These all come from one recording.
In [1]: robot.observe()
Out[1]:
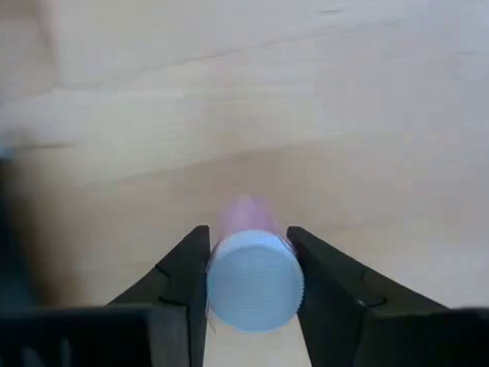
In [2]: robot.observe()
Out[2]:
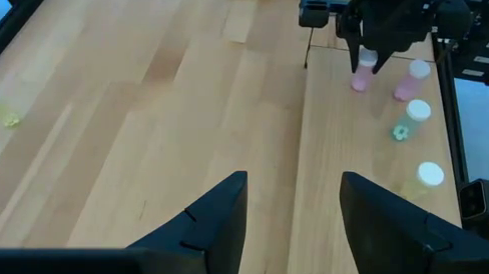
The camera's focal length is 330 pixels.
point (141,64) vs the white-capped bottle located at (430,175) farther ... point (141,64)
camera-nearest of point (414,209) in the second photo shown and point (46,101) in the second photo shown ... point (414,209) in the second photo shown
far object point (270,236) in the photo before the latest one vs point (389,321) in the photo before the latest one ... point (270,236) in the photo before the latest one
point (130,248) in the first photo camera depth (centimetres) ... 16.9
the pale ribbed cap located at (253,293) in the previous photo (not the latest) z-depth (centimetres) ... 8.3
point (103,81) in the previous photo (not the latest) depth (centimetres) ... 15.0
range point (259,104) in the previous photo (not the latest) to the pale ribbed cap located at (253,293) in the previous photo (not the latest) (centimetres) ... 10.0
